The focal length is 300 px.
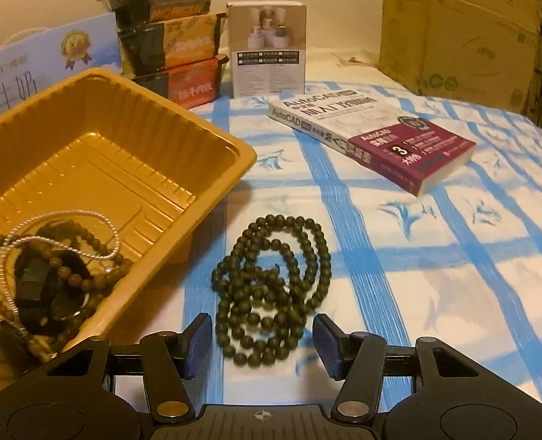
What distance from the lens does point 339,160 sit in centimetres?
36.0

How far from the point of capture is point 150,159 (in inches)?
11.58

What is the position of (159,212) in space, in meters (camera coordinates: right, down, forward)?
(-0.102, -0.008, 0.271)

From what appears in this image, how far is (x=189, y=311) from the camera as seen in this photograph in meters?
0.195

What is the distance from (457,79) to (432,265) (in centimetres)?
65.9

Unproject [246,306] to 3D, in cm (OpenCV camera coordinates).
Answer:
(-1.6, 5.5, 18.9)

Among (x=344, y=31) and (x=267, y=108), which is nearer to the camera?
(x=267, y=108)

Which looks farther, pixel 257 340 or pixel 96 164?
pixel 96 164

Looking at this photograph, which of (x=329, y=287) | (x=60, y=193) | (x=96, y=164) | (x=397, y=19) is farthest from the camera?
(x=397, y=19)

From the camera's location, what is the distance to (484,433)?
3.8 cm

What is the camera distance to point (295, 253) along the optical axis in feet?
0.779

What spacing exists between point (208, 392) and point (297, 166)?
0.255 meters

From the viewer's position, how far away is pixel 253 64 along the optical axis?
510 millimetres

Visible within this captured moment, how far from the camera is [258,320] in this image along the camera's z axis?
0.601ft

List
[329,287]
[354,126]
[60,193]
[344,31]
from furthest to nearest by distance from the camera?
[344,31] > [354,126] > [60,193] > [329,287]

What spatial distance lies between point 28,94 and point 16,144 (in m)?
0.163

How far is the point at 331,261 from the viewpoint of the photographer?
0.231 meters

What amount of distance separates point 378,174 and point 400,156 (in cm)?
3.5

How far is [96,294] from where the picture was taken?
16.7 centimetres

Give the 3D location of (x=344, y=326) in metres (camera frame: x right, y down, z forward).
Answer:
(0.048, 0.068, 0.186)

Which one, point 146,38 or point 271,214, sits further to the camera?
point 146,38

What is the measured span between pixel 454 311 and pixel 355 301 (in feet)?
0.257

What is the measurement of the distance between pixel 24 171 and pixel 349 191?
329 mm
